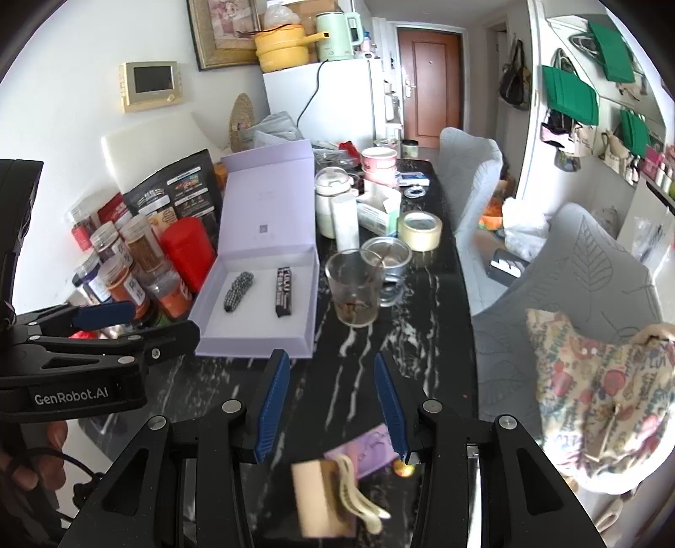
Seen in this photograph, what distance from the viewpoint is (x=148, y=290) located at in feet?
1.370

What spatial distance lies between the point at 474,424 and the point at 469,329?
0.387 metres

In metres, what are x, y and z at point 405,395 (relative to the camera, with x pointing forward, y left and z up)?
(0.085, -0.027, -0.039)

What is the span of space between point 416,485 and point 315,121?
3.996ft

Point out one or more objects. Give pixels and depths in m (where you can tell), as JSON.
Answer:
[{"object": "beige card", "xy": [317, 502], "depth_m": 0.213}, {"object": "purple card", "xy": [371, 449], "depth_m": 0.280}, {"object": "open lilac gift box", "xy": [257, 342], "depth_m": 0.382}, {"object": "glass mug", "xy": [355, 291]}, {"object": "cream hair clip", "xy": [359, 493], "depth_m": 0.225}, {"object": "black lettered bar clip", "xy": [285, 291], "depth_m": 0.485}]

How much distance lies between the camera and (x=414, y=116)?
307.2cm

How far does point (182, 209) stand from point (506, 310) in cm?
78.9

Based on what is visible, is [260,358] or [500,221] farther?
[500,221]

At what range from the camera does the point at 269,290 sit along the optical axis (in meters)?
0.518

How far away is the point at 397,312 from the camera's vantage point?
0.449 metres

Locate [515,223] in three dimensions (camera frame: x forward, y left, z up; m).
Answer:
(1.523, -1.349, 0.477)

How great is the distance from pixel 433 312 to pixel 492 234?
176.3 centimetres

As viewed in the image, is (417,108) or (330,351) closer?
(330,351)

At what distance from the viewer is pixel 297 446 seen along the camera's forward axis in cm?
30.6

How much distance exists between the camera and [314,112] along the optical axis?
92.6 centimetres

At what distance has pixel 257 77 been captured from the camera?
925 millimetres

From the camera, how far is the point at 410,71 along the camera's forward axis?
256.9cm

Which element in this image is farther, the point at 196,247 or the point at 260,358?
the point at 196,247
